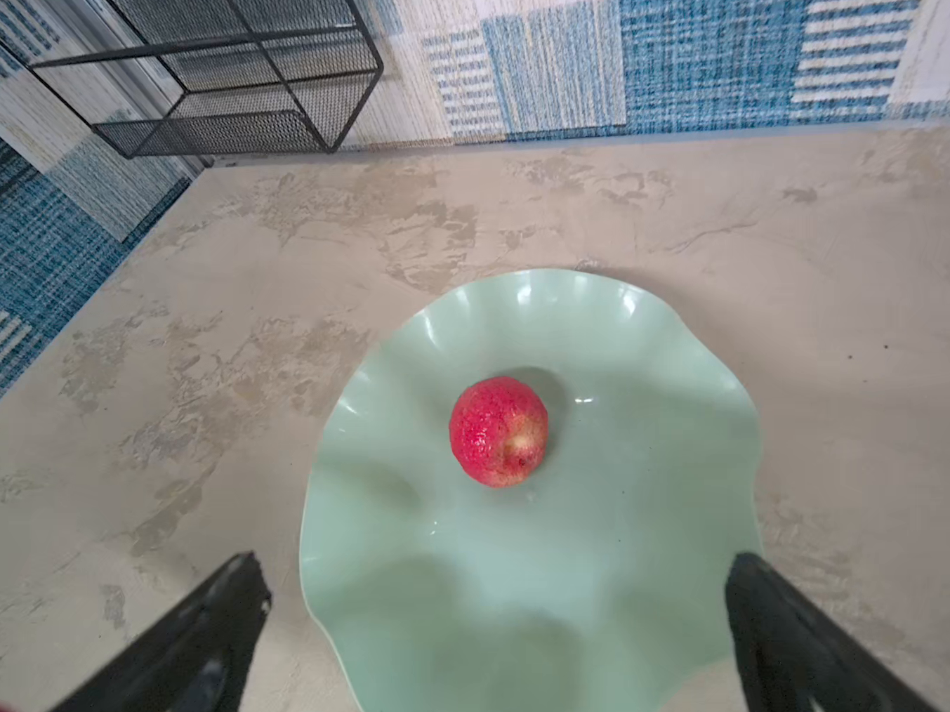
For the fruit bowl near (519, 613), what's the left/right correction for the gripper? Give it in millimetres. right by 14 millimetres
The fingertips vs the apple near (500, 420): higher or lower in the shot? lower
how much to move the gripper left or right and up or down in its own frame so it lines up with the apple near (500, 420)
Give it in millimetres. right by 5 millimetres / down by 79 millimetres
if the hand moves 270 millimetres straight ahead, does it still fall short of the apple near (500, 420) no
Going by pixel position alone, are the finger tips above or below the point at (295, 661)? above
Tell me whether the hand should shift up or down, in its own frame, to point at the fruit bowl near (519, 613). down
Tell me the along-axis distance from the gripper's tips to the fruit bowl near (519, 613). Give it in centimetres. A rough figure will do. about 9 centimetres
